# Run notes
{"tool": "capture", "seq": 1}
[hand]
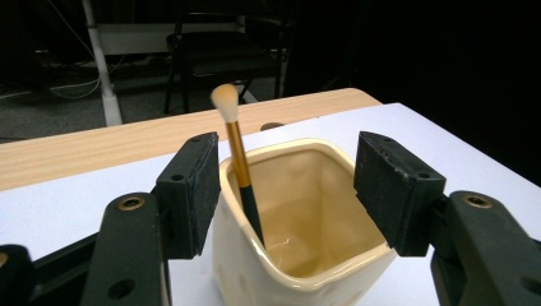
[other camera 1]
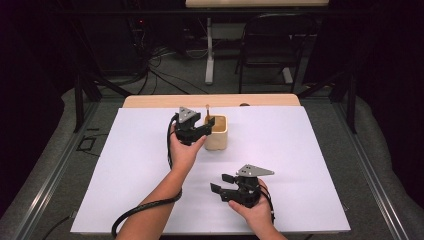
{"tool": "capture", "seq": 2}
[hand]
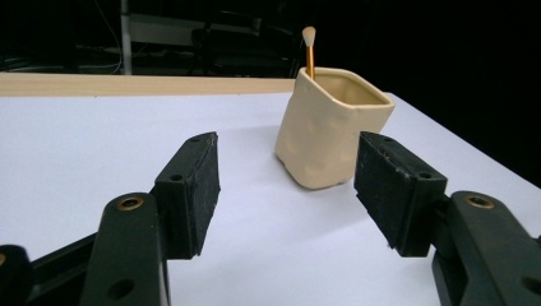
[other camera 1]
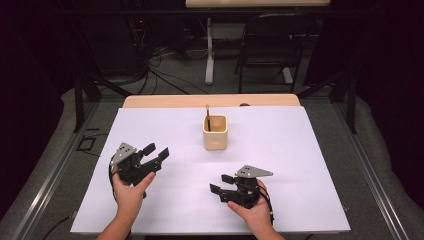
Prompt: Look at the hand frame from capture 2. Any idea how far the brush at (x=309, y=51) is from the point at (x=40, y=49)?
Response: 162.6 centimetres

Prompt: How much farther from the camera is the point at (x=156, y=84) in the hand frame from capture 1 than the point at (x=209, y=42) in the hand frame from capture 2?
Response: 44.4 centimetres

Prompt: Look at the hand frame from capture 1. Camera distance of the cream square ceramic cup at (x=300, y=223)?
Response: 21.4 centimetres

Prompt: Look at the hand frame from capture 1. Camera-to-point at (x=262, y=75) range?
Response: 114.4 centimetres

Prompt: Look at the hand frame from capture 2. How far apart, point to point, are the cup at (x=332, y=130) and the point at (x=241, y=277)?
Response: 14.5 centimetres

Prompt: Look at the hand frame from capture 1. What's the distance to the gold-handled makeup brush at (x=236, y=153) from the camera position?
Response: 14.3 centimetres

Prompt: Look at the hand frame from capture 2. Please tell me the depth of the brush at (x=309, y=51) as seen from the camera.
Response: 27.8 centimetres

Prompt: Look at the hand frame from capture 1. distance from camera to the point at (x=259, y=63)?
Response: 112.2 centimetres

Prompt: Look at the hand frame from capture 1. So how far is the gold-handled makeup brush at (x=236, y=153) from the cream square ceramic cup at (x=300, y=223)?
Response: 9.8 centimetres

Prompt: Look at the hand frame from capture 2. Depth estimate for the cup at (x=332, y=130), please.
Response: 25.2 centimetres

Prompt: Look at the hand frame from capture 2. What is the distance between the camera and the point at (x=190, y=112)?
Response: 36.9 centimetres

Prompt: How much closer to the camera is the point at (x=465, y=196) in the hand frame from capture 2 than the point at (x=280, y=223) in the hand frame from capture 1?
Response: 14.0 centimetres

